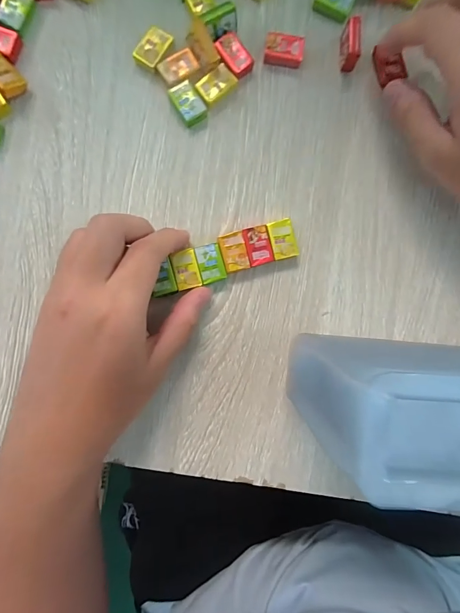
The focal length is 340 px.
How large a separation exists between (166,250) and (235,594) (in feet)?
1.09

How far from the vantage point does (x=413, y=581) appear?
1.052 feet

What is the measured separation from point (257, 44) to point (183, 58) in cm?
5.3

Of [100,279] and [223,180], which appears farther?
[223,180]

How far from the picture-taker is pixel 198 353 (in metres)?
0.23

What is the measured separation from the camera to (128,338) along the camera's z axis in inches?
6.97

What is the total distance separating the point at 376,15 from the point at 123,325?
278mm

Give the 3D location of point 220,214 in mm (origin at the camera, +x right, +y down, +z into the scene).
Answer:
(-6, -64, 236)

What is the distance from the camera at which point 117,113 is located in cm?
23.3

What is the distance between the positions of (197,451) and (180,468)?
1.6 centimetres

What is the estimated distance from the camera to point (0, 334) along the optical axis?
232 mm

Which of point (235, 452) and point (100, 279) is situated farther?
point (235, 452)

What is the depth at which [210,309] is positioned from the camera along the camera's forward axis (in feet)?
0.77

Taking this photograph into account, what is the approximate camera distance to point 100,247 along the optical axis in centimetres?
18.3

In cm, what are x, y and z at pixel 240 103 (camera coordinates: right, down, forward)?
(0.7, -14.1, 23.6)

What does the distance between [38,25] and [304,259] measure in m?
0.24

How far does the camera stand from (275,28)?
0.779 feet

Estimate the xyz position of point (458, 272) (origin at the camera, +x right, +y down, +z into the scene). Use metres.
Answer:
(0.162, -0.024, 0.240)

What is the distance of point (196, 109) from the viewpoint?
0.745 ft

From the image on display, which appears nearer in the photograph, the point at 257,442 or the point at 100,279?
the point at 100,279

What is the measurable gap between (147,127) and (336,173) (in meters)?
0.14
